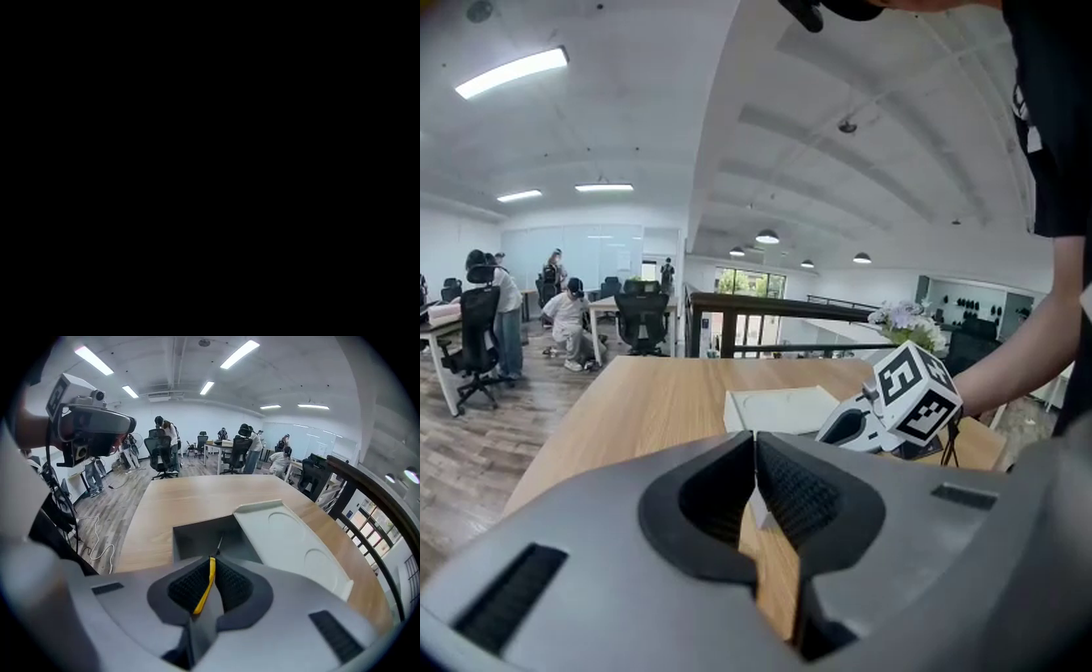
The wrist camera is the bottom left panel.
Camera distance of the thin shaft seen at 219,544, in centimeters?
approx. 20.9 cm
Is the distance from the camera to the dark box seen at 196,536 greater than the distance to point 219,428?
nope
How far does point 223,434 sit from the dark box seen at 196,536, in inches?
approx. 191.1 in
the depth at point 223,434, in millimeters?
approx. 3753 mm
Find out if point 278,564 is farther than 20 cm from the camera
nope
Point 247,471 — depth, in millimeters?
approx. 2568 mm
